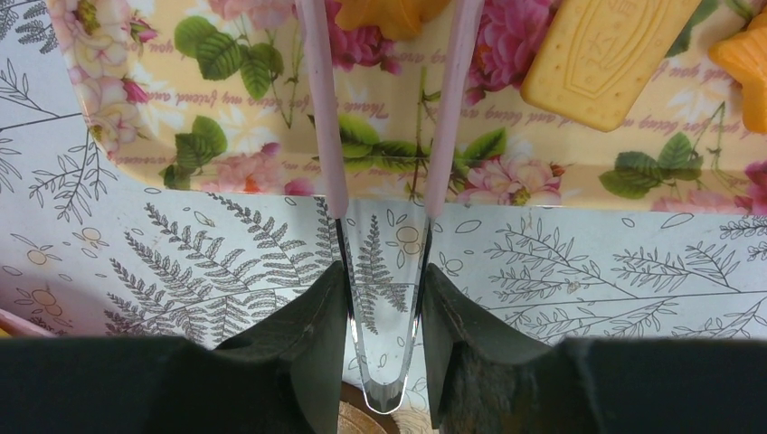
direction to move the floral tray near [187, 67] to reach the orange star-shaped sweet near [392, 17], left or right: right
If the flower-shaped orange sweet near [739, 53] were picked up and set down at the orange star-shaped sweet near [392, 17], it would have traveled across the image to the left.
